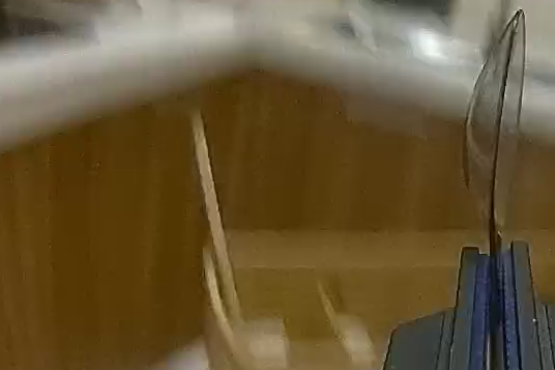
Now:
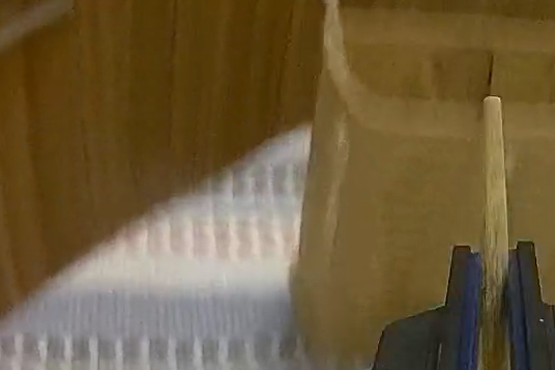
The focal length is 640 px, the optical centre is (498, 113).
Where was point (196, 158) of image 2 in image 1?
[127, 354]
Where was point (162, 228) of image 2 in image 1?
out of view
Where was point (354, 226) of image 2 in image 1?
out of view
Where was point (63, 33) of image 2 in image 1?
out of view
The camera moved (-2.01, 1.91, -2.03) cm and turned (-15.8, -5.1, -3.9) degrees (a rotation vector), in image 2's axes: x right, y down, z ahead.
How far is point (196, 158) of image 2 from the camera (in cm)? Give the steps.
Match in image 1: (127, 354)
Lens distortion: too large to triangulate
Depth ≈ 90.5 cm
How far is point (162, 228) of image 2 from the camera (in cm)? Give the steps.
Match in image 1: out of view, so can't triangulate
Depth ≈ 31.6 cm
